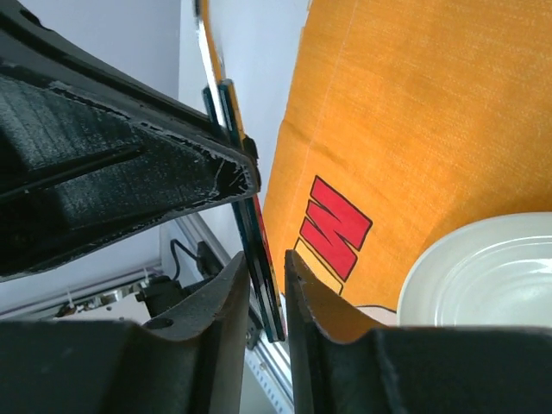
For this image, determine the depth of the spot at pixel column 129, row 65. (Unit: inches)
21.8in.
Compare the spot at pixel column 102, row 135 with the spot at pixel column 258, row 241: which one is closer to the camera?
The spot at pixel column 102, row 135.
How far does the spot at pixel column 299, row 265 lie from the point of view of this shot, in inches?
4.8in.
Let me know whether the spot at pixel column 25, row 73 is farther from the camera than 4.5in. (Y/N)
N.
